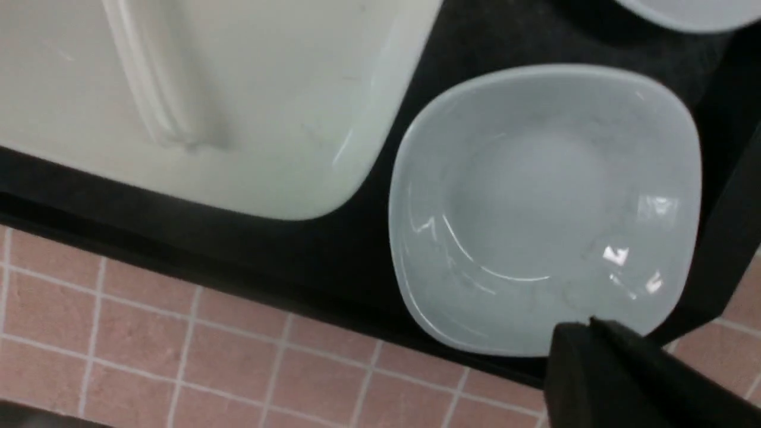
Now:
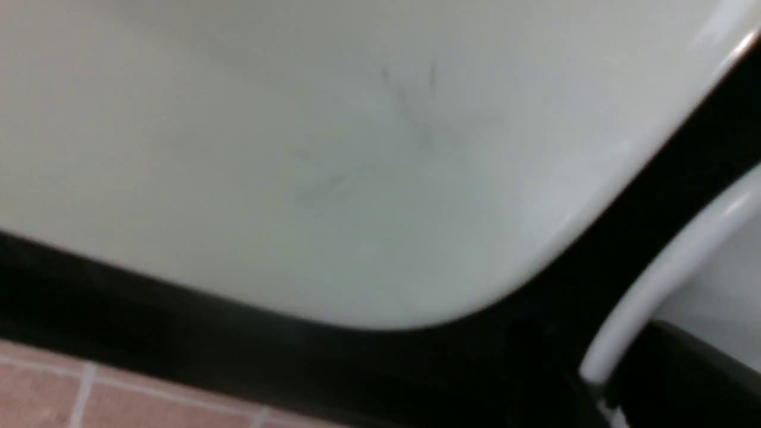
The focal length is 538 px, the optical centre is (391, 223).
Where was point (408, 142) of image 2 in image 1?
[315, 152]
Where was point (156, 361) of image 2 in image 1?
[226, 284]
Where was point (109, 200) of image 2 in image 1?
[207, 188]
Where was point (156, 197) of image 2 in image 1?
[224, 185]
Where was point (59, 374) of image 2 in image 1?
[180, 317]
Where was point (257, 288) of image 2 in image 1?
[261, 213]
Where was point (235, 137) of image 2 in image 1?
[252, 160]
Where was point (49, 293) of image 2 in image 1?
[180, 257]
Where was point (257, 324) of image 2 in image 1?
[273, 268]
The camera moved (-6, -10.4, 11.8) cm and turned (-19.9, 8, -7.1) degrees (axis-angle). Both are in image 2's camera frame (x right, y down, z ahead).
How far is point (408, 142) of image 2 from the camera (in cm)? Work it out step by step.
In image 1: (315, 152)
Lens distortion: small
Without the rotation = (315, 152) rotated by (19.9, -8, 7.1) degrees = (245, -78)
Disparity in y = -78 − 142 = -220 px
Pixels from centre = -78 − 223 = -301 px
Depth = (focal length × move down − pixels from centre × move ahead) ÷ disparity = (538 × (-10.4) − (-301) × 11.8) ÷ (-220) = (-5595.2 − (-3551.8)) ÷ (-220) = -2043.4 ÷ (-220) = 9.3 cm
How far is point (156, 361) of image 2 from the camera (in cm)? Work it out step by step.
In image 1: (226, 284)
Lens distortion: small
Without the rotation = (226, 284) rotated by (19.9, -8, 7.1) degrees = (138, 65)
Disparity in y = 65 − 361 = -296 px
Pixels from centre = 65 − 223 = -158 px
Depth = (focal length × move down − pixels from centre × move ahead) ÷ disparity = (538 × (-10.4) − (-158) × 11.8) ÷ (-296) = (-5595.2 − (-1864.4)) ÷ (-296) = -3730.8 ÷ (-296) = 12.6 cm
